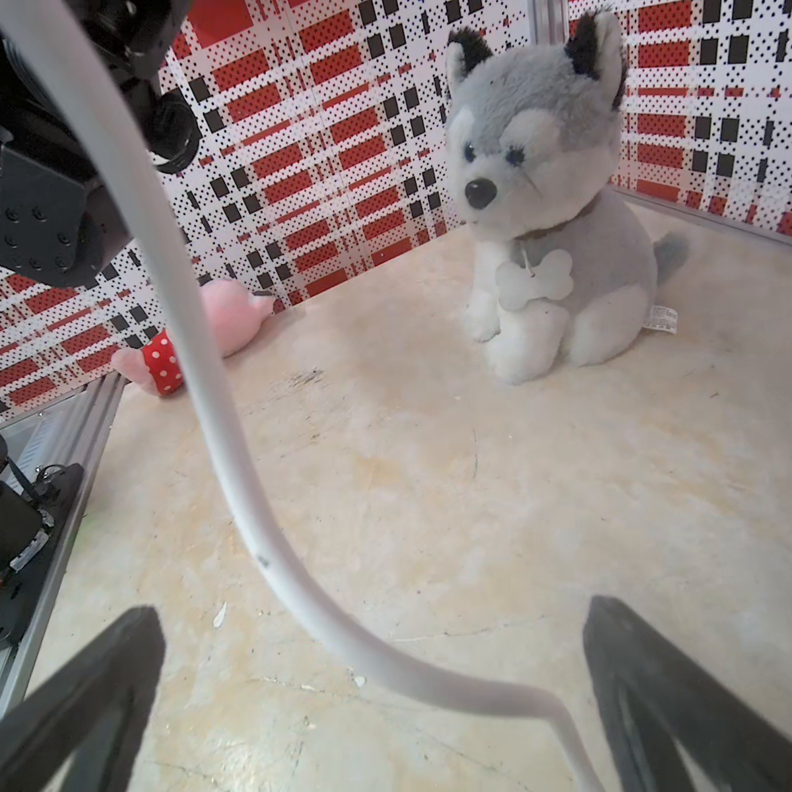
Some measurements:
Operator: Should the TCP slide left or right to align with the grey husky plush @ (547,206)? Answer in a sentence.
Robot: To bring the tool in line with the grey husky plush @ (547,206), nudge it right.
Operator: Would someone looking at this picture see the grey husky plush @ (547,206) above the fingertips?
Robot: Yes.
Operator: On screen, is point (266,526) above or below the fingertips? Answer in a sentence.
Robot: Point (266,526) appears above the fingertips in the picture.
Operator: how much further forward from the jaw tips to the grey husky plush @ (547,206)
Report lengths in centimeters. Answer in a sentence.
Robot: Counting only the direction the gripper points, the grey husky plush @ (547,206) is ahead of the jaw tips by 24.6 centimeters.
